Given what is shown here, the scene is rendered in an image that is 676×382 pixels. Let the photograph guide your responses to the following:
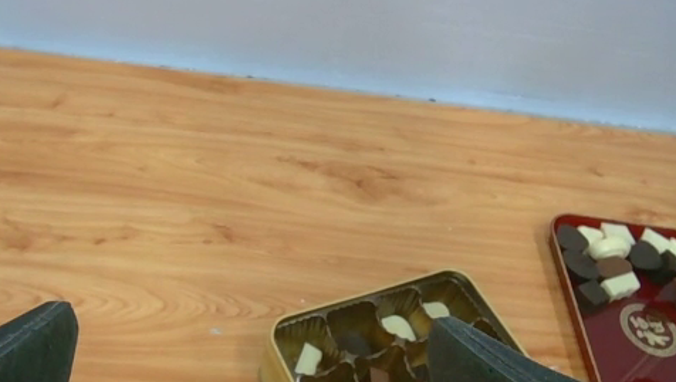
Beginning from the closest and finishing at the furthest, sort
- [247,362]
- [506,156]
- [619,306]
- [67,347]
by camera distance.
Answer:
[67,347]
[247,362]
[619,306]
[506,156]

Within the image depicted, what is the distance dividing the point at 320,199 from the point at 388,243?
8.1 centimetres

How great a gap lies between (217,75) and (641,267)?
490mm

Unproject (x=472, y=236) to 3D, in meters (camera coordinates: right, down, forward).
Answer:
(0.130, 0.047, 0.630)

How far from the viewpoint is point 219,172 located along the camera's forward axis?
61.4 centimetres

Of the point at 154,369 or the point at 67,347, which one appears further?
the point at 154,369

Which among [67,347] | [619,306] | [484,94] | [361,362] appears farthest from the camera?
[484,94]

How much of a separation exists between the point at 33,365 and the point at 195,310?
1.290ft

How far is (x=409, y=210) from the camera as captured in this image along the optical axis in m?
0.64

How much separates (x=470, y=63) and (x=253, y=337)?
0.45m

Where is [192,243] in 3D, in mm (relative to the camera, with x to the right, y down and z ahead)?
(-133, 48, 544)

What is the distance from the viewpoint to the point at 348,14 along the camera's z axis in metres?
0.71

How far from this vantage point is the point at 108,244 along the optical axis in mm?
520

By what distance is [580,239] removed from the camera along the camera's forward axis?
631mm

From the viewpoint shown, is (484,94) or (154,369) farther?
(484,94)

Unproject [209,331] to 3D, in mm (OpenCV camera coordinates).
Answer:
(-105, 115, 484)

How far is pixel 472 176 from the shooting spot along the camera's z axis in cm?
69.4

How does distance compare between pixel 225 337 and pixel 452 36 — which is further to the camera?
pixel 452 36

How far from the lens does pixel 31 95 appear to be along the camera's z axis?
0.63m

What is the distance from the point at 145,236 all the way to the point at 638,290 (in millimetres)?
471

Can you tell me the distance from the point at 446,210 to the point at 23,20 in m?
0.52

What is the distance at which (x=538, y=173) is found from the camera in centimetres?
72.5

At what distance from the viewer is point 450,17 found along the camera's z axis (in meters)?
0.72
